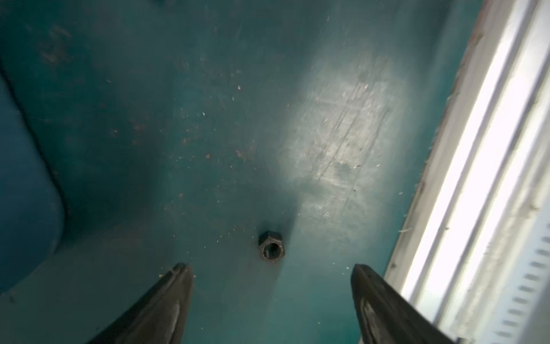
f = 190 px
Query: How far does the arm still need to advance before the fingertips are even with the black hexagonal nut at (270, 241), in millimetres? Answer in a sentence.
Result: To be level with the black hexagonal nut at (270, 241), the gripper must still advance 36 mm.
